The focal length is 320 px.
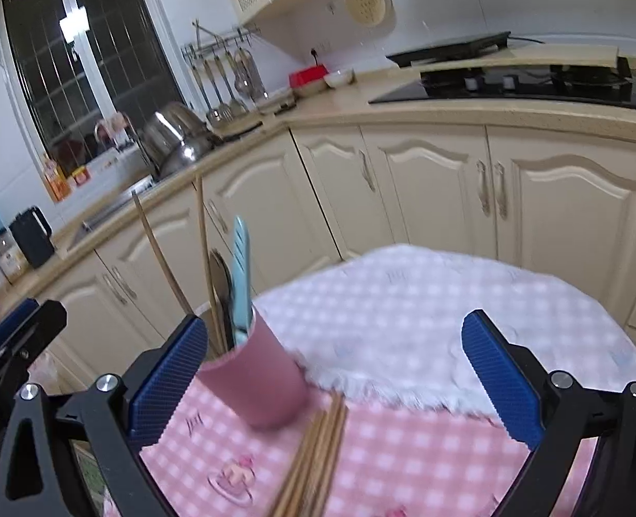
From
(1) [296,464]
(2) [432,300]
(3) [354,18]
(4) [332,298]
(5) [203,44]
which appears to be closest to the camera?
(1) [296,464]

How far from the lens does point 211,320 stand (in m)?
0.280

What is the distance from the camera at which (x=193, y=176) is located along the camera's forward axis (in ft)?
3.387

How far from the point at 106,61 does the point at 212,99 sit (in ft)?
2.170

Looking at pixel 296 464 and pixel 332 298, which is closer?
pixel 296 464

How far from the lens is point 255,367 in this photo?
241 millimetres

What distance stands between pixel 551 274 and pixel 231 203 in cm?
106.0

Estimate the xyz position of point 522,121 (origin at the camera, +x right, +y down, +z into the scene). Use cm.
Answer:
(38.6, -25.1, 47.1)

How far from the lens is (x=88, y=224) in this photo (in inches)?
45.76

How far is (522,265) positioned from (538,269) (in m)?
0.047

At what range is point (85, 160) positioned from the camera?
4.189ft

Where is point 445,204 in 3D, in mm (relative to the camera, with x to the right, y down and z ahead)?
(339, -139, 792)

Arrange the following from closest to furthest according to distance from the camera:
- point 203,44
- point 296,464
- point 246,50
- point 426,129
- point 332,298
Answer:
point 296,464 → point 332,298 → point 426,129 → point 203,44 → point 246,50

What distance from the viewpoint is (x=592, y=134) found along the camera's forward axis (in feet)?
1.210

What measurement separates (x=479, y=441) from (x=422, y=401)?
64mm

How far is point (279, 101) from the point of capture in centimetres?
148.8

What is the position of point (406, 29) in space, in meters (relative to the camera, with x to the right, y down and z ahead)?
(0.368, -0.961, 1.056)

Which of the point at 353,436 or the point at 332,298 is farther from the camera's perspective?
the point at 332,298

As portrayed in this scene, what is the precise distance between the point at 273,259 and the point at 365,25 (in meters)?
1.146

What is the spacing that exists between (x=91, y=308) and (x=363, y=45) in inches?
64.67

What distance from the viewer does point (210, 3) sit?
4.103ft

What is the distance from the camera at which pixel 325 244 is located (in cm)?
147.3

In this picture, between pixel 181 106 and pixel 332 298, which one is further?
pixel 181 106
